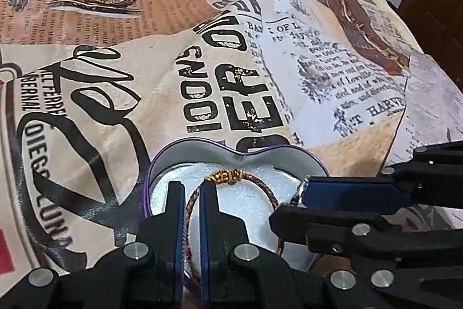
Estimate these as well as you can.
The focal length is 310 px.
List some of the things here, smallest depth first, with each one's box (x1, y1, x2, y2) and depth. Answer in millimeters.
1. braided bracelet: [183, 169, 284, 277], 161 mm
2. heart-shaped metal tin: [143, 138, 328, 270], 169 mm

